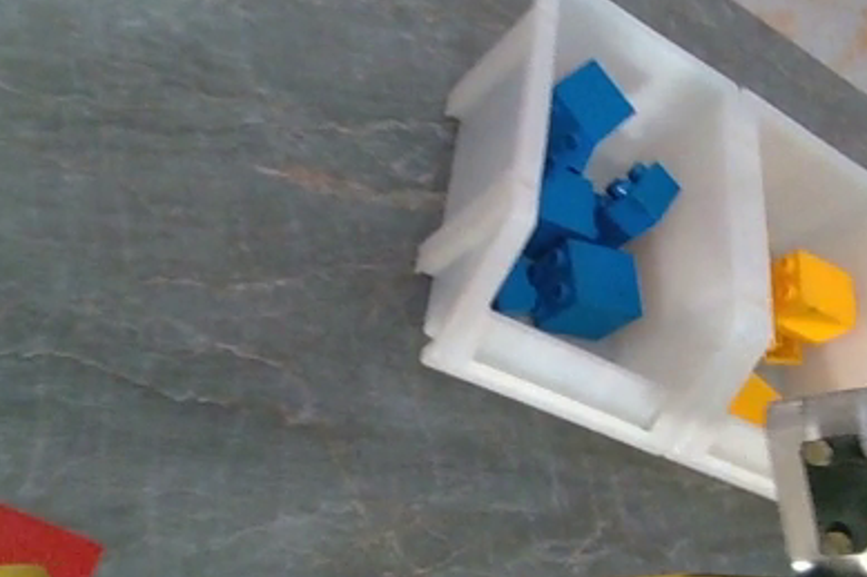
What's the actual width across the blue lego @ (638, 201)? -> 2.6 centimetres
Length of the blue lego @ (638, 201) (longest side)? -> 4.2 centimetres
